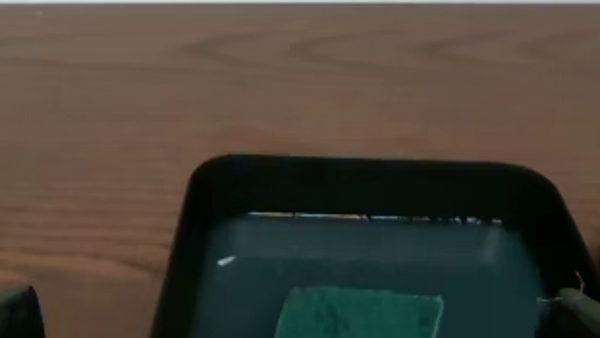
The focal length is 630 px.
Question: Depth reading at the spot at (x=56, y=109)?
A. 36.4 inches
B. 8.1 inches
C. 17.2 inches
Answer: C. 17.2 inches

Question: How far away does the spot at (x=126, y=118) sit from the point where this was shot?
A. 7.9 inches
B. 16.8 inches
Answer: B. 16.8 inches

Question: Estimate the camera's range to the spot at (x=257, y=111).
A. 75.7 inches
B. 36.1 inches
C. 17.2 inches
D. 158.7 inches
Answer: C. 17.2 inches

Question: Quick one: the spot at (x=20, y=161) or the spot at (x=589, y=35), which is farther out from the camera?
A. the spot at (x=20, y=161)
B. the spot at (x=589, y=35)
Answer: B. the spot at (x=589, y=35)

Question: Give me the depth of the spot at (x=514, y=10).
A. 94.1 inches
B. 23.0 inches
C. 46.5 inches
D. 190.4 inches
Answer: B. 23.0 inches

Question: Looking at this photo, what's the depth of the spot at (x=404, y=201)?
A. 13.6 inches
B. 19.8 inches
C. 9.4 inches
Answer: A. 13.6 inches

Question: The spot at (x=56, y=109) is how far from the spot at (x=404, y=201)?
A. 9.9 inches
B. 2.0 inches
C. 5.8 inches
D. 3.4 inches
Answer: A. 9.9 inches

